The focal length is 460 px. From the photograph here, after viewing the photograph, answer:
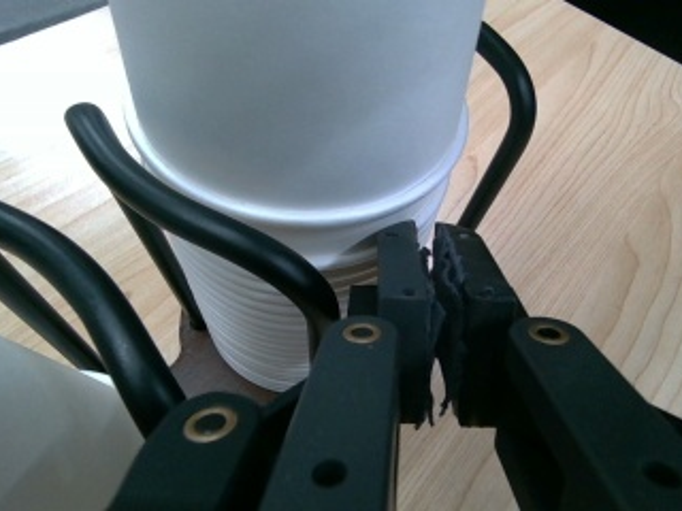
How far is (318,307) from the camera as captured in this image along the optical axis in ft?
0.260

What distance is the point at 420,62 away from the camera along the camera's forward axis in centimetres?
7.8

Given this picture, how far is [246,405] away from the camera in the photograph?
0.202ft

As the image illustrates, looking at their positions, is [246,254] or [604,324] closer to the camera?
[246,254]

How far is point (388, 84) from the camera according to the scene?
77 mm

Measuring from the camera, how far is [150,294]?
208mm

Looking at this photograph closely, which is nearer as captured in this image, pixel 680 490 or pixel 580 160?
pixel 680 490

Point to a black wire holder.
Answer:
[195,213]

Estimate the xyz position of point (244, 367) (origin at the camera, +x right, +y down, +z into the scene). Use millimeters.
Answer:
(-34, 39, 165)

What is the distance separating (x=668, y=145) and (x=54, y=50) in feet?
1.282

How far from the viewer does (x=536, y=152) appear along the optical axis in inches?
10.87

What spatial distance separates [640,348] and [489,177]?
14.5 cm

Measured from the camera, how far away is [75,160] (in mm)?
245

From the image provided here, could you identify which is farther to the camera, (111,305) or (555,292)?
(555,292)

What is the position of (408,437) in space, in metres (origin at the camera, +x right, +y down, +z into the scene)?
(0.027, 0.072, 0.182)

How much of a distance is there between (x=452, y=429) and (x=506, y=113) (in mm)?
206

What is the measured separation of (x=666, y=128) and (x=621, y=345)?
0.182 metres

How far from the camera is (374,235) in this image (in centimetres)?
9.2
